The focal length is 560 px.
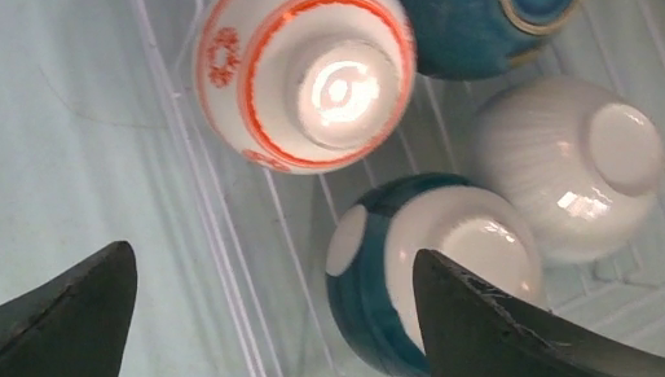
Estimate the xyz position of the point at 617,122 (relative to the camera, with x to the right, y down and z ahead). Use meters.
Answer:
(0.154, -0.036, 0.319)

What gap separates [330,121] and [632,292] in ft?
0.976

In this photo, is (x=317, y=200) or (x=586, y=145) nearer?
(x=586, y=145)

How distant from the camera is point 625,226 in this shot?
12.66 inches

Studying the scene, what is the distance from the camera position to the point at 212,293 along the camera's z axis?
1.012ft

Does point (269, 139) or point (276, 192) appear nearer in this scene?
point (269, 139)

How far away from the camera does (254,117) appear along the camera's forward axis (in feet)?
0.806

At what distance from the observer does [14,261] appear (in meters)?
0.274

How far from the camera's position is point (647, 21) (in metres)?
0.474

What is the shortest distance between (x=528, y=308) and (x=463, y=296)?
0.015 meters

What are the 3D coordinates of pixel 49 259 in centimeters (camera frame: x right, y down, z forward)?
(-15.0, 3.8, 28.0)

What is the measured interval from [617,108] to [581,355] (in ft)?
0.904

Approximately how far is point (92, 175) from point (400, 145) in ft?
0.631

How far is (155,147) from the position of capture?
12.27 inches

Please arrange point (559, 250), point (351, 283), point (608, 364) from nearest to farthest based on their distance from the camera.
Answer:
point (608, 364) → point (351, 283) → point (559, 250)

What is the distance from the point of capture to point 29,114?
0.289m

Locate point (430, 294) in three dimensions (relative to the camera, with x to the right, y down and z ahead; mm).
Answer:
(23, 26, 137)

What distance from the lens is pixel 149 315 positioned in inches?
11.55

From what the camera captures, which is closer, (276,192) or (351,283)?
(351,283)

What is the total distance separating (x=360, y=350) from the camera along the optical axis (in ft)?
0.964

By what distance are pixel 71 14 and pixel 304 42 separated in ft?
0.529

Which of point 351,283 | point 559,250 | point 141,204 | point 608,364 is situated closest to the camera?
point 608,364

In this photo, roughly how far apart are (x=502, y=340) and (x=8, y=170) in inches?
10.86
